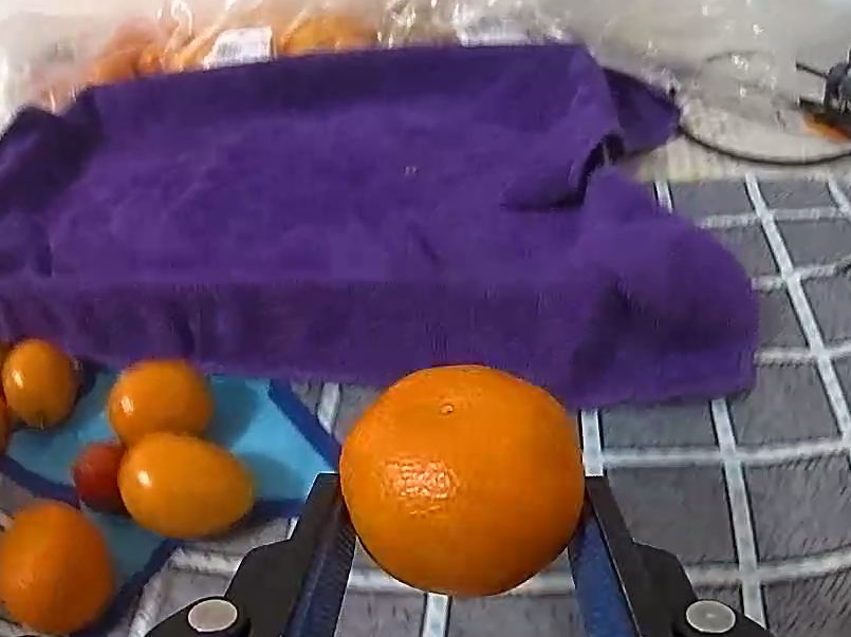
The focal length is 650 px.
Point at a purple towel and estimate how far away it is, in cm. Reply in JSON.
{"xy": [351, 216], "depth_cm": 27.8}
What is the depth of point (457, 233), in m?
0.262
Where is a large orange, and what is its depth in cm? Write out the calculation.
Position in the image: (462, 464)
Endpoints: (340, 480), (583, 480)
Span in the image = 583 − 340 = 243 px
Real span ≈ 3.9 cm
Depth = focal length × real span / span in the image = 650 × 3.9 / 243 = 10.4 cm
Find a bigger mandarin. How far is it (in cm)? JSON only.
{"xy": [158, 397], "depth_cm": 18.9}
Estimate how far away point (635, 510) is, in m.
0.174
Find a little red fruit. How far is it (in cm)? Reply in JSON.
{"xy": [98, 464], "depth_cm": 17.8}
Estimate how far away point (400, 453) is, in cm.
9.8
